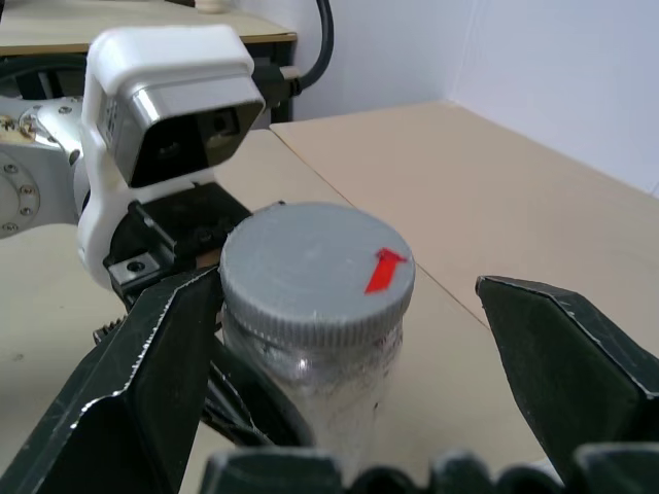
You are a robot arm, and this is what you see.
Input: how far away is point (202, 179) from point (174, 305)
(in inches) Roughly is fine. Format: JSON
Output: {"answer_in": 4}
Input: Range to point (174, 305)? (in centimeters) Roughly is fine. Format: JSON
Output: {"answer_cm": 7}
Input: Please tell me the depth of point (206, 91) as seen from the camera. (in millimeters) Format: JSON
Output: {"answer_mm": 115}
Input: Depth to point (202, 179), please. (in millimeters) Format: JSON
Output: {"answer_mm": 165}
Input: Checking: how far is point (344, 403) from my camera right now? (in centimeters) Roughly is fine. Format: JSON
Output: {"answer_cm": 10}
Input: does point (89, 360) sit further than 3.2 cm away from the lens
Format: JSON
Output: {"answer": true}
